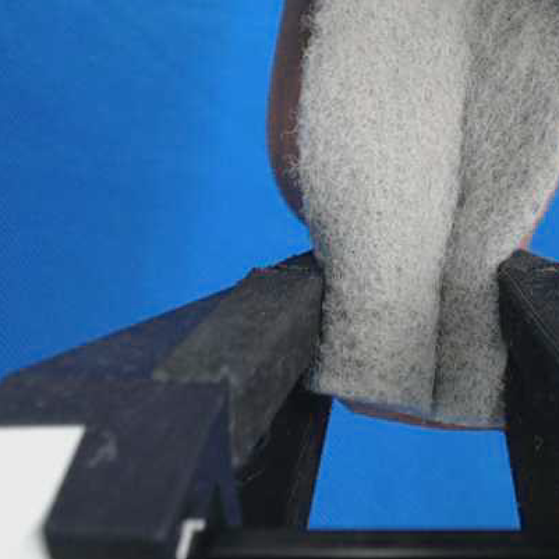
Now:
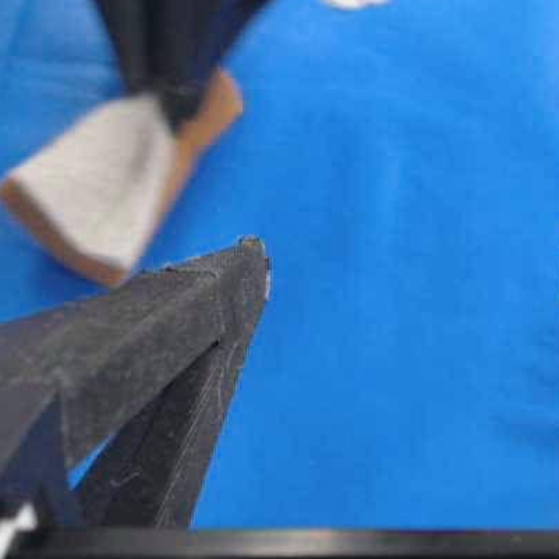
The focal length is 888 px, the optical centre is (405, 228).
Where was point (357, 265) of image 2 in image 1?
hidden
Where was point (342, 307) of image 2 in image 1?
hidden
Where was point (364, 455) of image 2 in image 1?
[387, 483]
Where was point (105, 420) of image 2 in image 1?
on the gripper
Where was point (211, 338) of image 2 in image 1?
on the gripper
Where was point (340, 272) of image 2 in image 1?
hidden
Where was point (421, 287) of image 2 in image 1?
hidden
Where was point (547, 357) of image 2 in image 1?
out of view
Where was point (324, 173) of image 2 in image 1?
hidden
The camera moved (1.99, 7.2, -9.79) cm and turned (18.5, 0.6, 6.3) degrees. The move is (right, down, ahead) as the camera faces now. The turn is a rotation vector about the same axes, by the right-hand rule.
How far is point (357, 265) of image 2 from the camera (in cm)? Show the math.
Same point in image 1: hidden, so can't triangulate
Depth by eye ≈ 35.4 cm
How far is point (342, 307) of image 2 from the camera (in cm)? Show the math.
Same point in image 1: hidden, so can't triangulate
Depth by eye ≈ 34.6 cm
